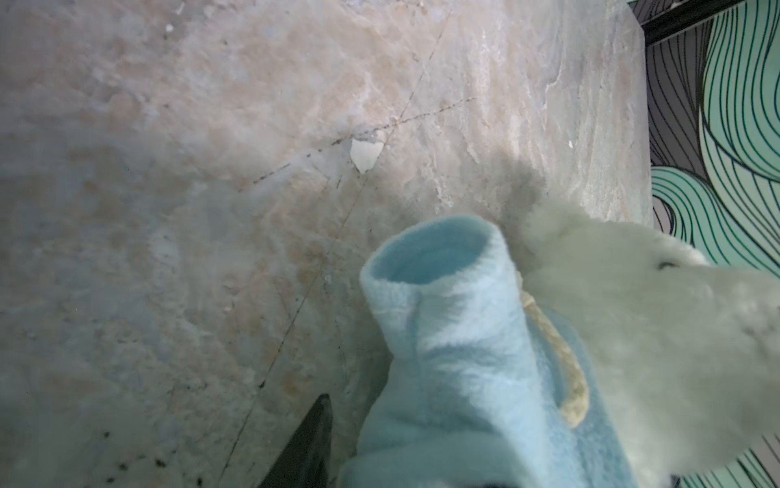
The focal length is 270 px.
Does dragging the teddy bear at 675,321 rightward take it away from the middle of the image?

yes

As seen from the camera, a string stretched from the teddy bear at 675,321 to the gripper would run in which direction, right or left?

left

